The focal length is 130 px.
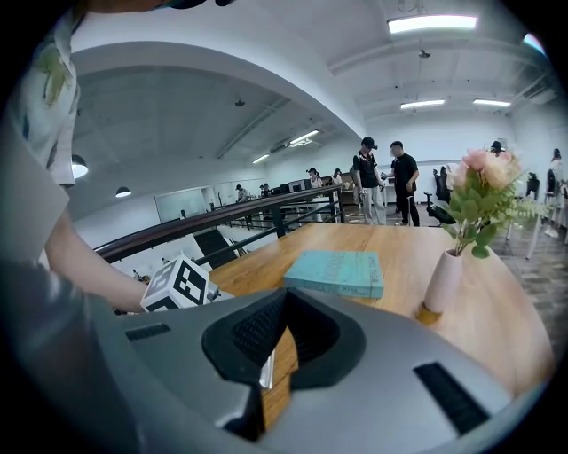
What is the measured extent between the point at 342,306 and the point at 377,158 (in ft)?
16.691

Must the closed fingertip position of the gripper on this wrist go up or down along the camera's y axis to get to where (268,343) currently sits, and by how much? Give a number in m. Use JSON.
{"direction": "down", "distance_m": 0.032}

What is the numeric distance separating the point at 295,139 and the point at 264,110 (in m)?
1.761

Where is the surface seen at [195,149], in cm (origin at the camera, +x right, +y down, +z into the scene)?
(-327.4, -271.8, 392.9)

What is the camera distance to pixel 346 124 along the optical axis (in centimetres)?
201.1

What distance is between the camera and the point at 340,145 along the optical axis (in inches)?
172.58

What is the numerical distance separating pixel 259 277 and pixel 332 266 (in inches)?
9.21

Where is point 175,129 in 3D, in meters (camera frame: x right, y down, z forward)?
(-2.924, -2.520, 2.467)

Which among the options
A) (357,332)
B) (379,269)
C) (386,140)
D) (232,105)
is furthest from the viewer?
(386,140)

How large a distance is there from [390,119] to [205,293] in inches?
214.42

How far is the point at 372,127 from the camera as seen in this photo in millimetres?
3331

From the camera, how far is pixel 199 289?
0.156 meters

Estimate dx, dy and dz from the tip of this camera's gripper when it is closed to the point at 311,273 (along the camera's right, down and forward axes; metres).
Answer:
(0.075, 0.078, 0.237)

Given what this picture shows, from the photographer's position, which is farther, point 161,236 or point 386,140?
point 386,140

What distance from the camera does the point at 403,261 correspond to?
1.112 feet

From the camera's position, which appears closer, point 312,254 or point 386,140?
point 312,254

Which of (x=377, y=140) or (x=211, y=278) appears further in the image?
(x=377, y=140)

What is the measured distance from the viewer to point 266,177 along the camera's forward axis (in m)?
5.467

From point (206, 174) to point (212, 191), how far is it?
2.418 ft

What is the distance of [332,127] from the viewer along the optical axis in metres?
3.992

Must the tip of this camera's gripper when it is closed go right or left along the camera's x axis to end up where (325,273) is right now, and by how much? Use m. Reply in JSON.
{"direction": "right", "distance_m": 0.108}

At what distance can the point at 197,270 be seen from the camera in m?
0.174

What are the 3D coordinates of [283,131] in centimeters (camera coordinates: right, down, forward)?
(-10.0, -322.0, 410.3)

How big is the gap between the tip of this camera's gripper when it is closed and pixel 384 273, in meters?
0.363

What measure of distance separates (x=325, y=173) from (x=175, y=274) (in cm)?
553.0

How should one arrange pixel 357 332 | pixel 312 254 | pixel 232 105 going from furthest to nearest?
pixel 232 105 → pixel 312 254 → pixel 357 332

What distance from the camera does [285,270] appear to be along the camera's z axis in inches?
17.28
